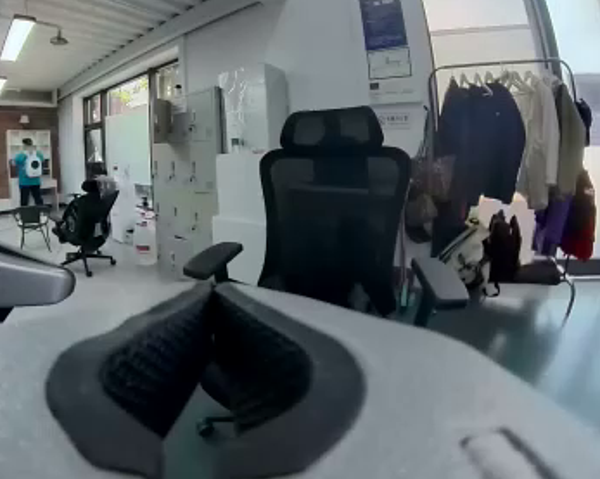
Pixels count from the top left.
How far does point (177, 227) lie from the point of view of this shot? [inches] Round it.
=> That's 93 in.
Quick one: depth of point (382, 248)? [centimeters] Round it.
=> It's roughly 95 cm from the lens.
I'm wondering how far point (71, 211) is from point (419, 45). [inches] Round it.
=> It's about 135 in.
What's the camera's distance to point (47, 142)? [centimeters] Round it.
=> Depth: 355 cm.
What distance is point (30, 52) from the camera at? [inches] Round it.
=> Somewhere near 65 in.
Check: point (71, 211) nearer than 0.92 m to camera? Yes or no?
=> No
